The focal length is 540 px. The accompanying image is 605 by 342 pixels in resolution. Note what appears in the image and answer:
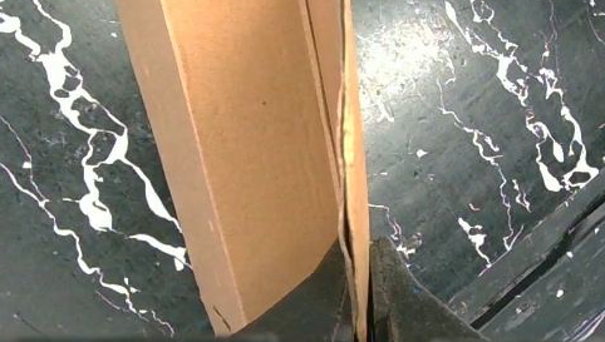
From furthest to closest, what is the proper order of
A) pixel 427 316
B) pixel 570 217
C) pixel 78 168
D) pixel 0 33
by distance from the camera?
pixel 570 217 > pixel 78 168 > pixel 0 33 > pixel 427 316

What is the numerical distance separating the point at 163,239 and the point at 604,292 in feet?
1.034

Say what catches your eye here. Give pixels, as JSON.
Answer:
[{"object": "paper box", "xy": [241, 98]}]

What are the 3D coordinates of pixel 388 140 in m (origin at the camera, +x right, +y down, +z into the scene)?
(0.051, -0.018, 0.314)

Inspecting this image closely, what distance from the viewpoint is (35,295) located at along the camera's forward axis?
11.49 inches

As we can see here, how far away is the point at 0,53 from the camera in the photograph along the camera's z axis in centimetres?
26.4

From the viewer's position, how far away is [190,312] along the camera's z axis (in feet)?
1.022

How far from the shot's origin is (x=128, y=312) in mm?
304

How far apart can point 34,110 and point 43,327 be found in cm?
11.2

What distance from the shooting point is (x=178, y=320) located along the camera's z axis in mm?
311

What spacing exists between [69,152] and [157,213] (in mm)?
51

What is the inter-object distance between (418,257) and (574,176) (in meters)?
0.123

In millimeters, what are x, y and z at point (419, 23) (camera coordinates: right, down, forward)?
(67, -83, 301)

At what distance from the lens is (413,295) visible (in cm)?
9.5

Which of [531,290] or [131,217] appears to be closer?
[131,217]

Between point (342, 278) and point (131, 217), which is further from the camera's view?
point (131, 217)

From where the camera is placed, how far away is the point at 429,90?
1.022ft

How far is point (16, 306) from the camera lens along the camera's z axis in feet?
0.955
